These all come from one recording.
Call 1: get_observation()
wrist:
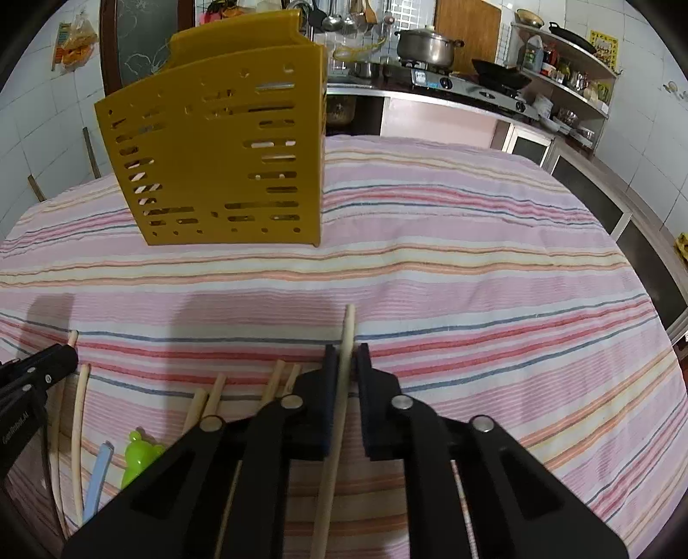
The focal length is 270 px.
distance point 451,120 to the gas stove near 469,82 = 208 mm.
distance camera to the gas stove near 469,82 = 761 mm.
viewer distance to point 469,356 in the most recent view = 129 mm.
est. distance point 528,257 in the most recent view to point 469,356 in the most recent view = 119 mm.
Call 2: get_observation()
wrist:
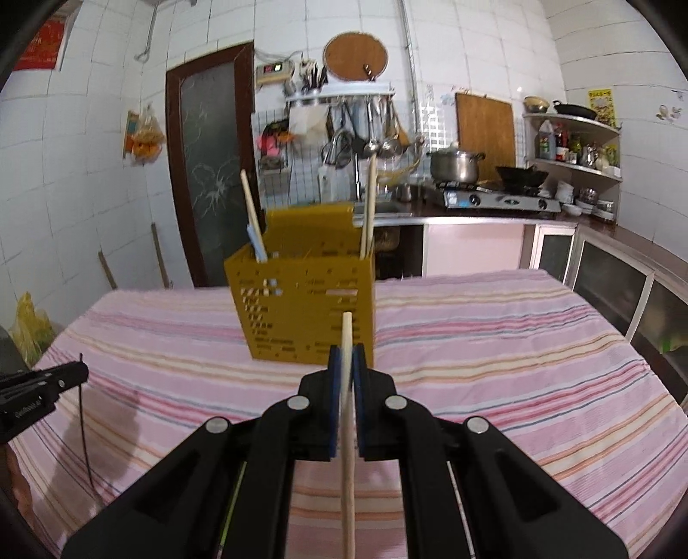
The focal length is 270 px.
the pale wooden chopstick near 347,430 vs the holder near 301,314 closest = The pale wooden chopstick.
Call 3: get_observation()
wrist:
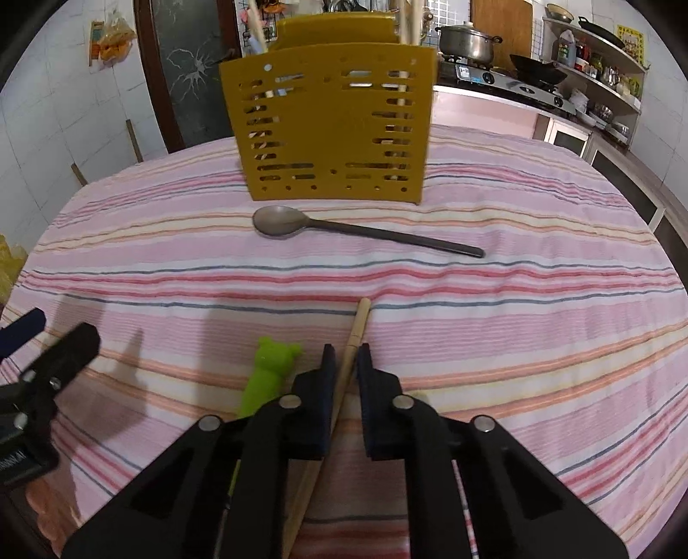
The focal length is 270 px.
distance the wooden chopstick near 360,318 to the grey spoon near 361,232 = 67 mm.
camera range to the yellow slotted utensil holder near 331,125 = 167 mm.
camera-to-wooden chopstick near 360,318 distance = 138 mm.
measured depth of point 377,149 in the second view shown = 1272 mm.
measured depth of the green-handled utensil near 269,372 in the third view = 116 mm.
